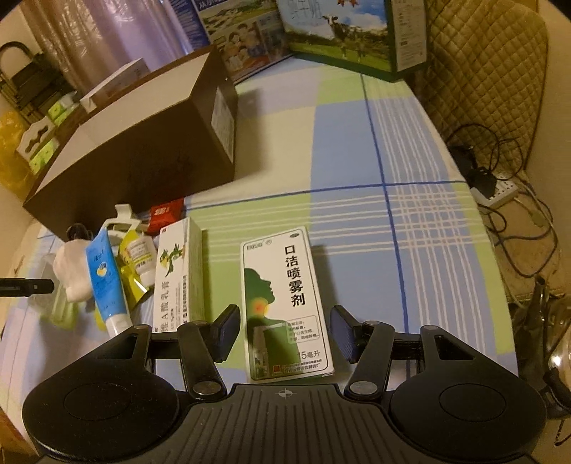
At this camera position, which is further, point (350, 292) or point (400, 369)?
point (350, 292)

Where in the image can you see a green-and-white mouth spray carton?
[285, 285]

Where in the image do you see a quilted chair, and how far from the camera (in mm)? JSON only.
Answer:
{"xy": [481, 71], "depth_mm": 398}

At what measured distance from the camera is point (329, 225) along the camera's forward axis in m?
0.247

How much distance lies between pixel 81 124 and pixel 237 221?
0.474 m

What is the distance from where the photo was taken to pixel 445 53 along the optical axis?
385 millimetres

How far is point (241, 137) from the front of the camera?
363 millimetres

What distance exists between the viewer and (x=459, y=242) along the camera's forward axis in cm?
20.1

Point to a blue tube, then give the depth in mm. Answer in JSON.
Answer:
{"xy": [105, 281], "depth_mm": 246}

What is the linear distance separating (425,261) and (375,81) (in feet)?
1.103

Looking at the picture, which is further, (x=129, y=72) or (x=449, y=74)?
(x=129, y=72)

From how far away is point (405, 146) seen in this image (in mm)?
276

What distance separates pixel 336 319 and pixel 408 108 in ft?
1.098

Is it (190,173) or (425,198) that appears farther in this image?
(190,173)

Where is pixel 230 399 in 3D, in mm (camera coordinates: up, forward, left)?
(-35, 53, 13)

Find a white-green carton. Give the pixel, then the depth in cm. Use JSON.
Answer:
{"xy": [178, 271], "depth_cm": 23.0}

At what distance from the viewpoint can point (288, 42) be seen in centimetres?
47.2

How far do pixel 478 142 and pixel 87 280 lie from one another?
0.887 m

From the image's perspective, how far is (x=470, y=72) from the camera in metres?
0.409

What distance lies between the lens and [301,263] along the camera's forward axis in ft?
0.523

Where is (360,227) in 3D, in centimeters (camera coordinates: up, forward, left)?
(1.8, 23.7, -6.9)

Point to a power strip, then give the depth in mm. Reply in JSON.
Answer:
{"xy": [500, 188], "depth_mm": 521}
